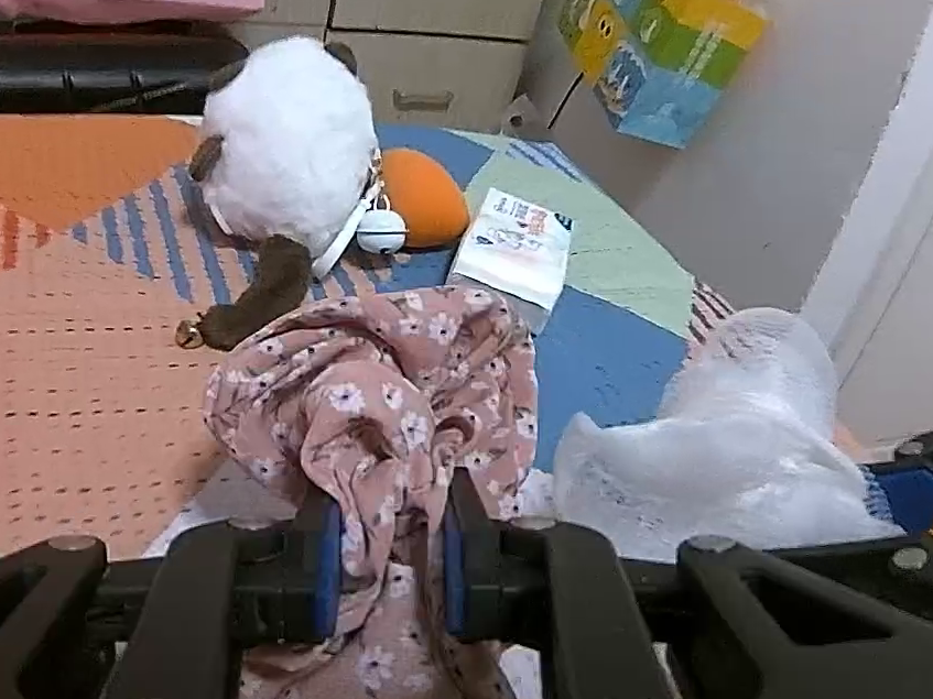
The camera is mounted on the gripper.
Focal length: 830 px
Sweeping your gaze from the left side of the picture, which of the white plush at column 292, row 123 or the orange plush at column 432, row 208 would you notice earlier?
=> the white plush
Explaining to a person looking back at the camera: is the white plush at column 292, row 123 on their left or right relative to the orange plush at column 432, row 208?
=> right
